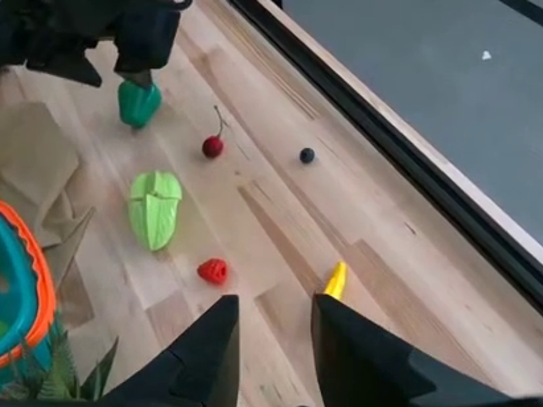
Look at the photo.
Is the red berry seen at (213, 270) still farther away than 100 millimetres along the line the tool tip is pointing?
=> yes
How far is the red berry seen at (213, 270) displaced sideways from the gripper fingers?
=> 34 millimetres left
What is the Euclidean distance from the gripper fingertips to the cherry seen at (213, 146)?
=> roughly 368 millimetres
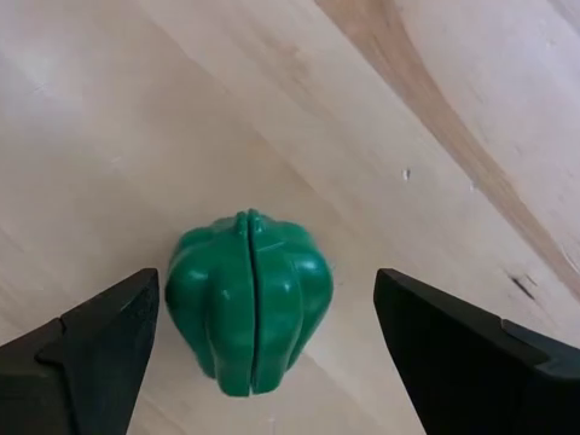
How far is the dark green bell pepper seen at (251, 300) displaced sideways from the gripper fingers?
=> 7 millimetres left
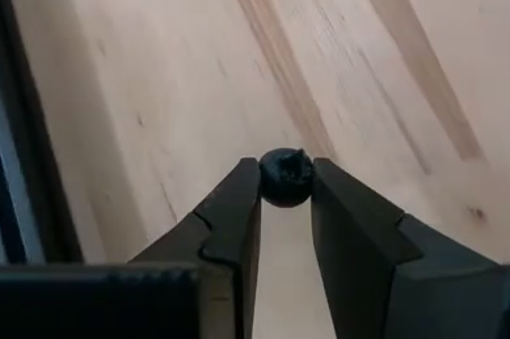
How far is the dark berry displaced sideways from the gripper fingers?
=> 2 millimetres left
